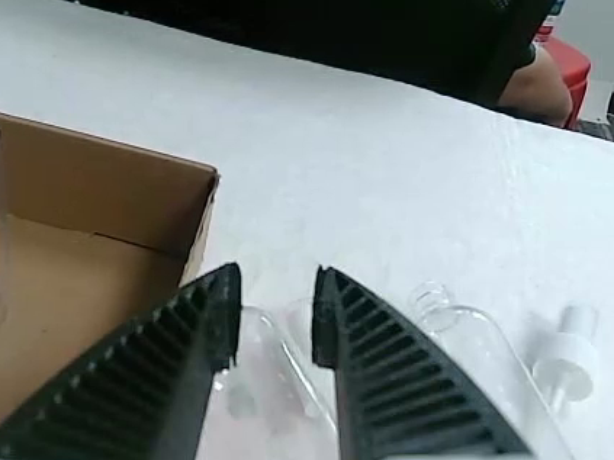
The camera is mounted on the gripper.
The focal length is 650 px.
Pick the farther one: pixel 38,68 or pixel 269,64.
Looks like pixel 269,64.
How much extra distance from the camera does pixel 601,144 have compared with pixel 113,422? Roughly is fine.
The gap is 15 in.
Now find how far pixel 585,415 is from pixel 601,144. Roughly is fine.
Close to 10 in.
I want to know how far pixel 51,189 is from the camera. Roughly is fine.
Maybe 11 in.
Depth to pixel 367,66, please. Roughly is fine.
It's about 25 in away.
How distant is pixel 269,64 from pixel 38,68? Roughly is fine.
Straight line: 6 in.
